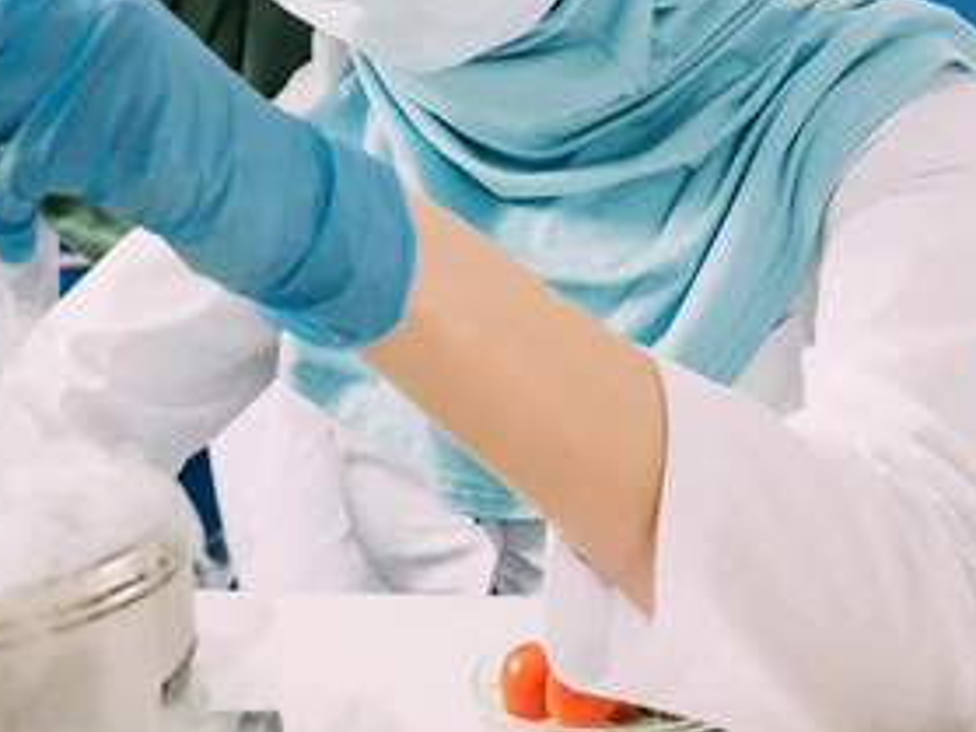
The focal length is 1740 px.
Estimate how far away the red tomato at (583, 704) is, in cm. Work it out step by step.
Opposite edges: (546, 680), (630, 715)
Actual size ≈ 4.0 cm
Apparent size = sqrt((630 - 546)^2 + (715 - 680)^2) = 91 px
Distance from the camera = focal length * actual size / apparent size = 1740 * 4.0 / 91 = 76.5 cm
